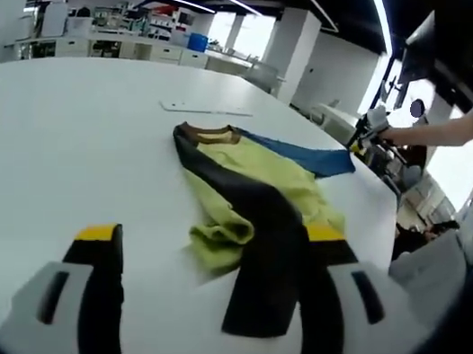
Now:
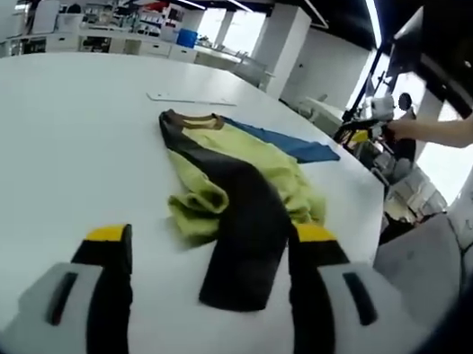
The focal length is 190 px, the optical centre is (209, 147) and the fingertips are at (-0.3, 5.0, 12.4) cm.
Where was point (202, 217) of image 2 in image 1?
[226, 247]
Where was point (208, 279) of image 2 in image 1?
[231, 309]
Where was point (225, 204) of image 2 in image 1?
[250, 235]
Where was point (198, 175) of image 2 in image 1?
[222, 205]
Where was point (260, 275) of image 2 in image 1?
[282, 299]
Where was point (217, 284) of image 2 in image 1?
[240, 313]
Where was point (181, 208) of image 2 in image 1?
[204, 239]
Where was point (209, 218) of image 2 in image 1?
[233, 248]
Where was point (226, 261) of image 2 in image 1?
[249, 288]
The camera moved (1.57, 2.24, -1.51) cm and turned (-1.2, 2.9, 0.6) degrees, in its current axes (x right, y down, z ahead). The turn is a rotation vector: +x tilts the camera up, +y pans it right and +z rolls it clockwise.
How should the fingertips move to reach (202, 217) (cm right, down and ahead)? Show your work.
In image 1: (226, 247)
Lens distortion: too large to triangulate
Depth by eye ≈ 18.7 cm
Right of the camera ≈ -0.7 cm
Down from the camera ≈ 7.2 cm
From the fingertips = (right, down, depth) - fingertips = (-0.7, 7.2, 18.7) - (-0.3, 5.0, 12.4) = (-0.4, 2.2, 6.3) cm
Would the fingertips close on that exact spot? no
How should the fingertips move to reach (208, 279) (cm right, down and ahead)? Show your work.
In image 1: (231, 309)
Lens distortion: too large to triangulate
Depth by eye ≈ 14.3 cm
Right of the camera ≈ -0.1 cm
Down from the camera ≈ 12.1 cm
From the fingertips = (right, down, depth) - fingertips = (-0.1, 12.1, 14.3) - (-0.3, 5.0, 12.4) = (0.2, 7.1, 1.9) cm
Would the fingertips close on that exact spot? no
